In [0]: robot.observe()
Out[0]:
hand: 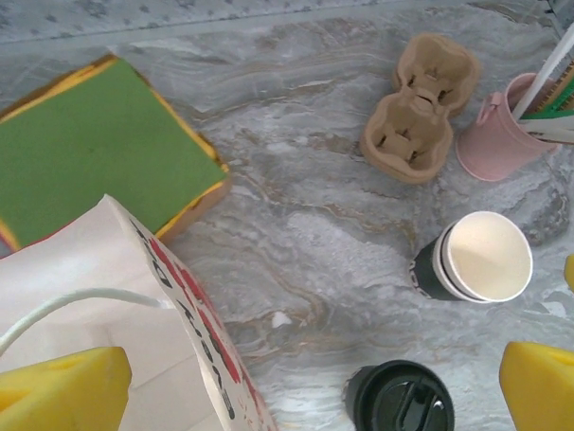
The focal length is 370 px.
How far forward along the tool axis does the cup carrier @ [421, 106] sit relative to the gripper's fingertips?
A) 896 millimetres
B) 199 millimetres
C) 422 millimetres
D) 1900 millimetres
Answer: C) 422 millimetres
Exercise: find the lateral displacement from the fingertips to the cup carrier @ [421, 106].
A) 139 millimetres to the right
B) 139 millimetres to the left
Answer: A) 139 millimetres to the right
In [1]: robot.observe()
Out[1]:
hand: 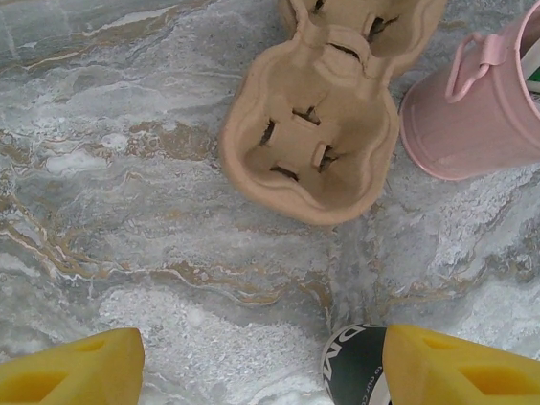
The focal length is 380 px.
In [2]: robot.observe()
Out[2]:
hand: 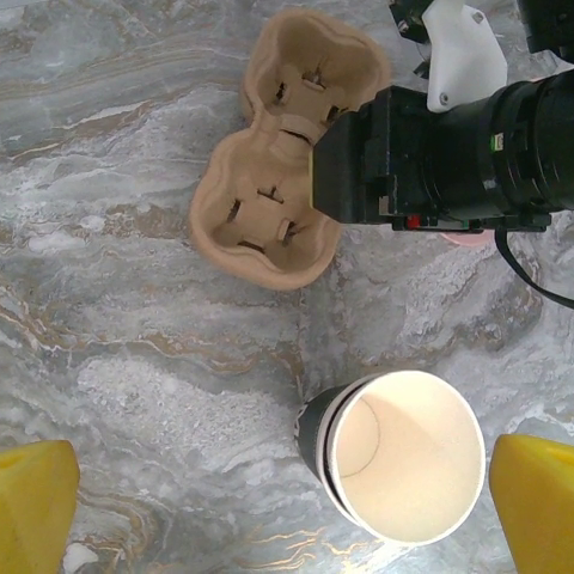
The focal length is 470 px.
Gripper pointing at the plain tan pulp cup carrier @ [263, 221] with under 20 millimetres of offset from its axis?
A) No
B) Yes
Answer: A) No
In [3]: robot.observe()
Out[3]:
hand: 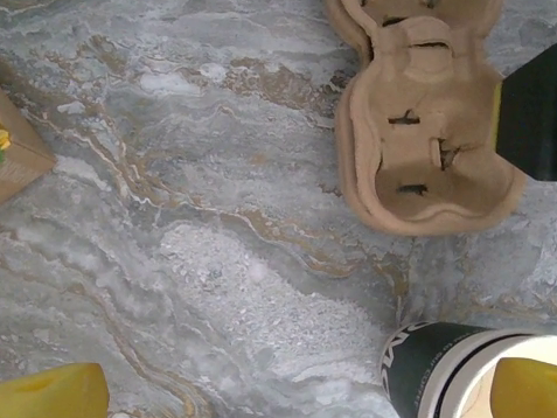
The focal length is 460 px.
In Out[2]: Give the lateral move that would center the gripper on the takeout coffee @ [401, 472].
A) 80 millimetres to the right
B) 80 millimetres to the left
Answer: A) 80 millimetres to the right
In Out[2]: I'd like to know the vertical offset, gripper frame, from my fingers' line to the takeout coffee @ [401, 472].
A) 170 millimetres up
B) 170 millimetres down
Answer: B) 170 millimetres down
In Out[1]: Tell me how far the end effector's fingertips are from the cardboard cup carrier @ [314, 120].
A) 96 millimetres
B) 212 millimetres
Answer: B) 212 millimetres
